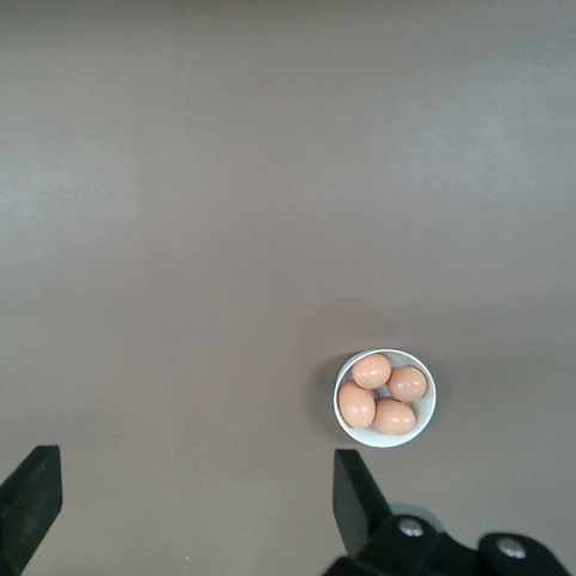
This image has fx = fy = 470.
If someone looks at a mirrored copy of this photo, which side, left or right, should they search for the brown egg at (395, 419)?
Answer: Left
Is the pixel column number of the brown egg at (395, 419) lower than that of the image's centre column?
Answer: No
